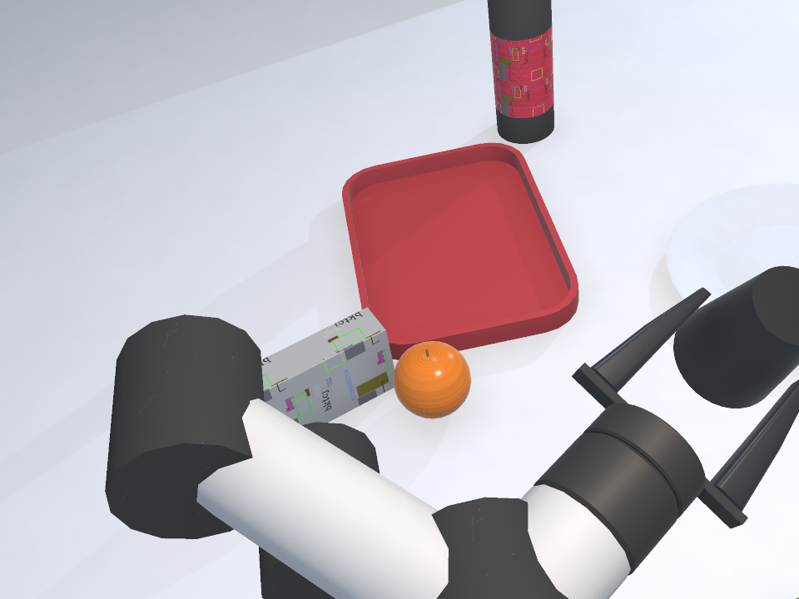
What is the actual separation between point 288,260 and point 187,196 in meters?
0.214

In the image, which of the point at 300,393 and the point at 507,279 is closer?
the point at 300,393

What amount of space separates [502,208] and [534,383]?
0.275 m

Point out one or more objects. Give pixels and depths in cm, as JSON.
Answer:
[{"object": "cup", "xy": [742, 340], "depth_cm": 53.7}]

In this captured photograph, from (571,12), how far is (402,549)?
3.747ft

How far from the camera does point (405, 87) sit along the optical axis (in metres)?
1.317

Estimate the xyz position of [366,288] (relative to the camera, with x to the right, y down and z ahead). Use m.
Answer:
(-0.037, -0.013, 1.020)

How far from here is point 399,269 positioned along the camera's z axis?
103.5cm

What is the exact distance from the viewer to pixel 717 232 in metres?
0.994

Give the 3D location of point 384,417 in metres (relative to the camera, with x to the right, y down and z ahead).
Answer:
(-0.014, 0.117, 0.889)

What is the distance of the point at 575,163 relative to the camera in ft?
3.716

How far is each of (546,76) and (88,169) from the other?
2.151 feet

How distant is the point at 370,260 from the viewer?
1.052 meters

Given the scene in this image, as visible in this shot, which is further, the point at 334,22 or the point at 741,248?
the point at 334,22

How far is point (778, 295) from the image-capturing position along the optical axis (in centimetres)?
52.9

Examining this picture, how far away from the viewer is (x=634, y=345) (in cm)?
53.9

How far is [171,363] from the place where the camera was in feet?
1.670

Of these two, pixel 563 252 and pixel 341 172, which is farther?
pixel 341 172
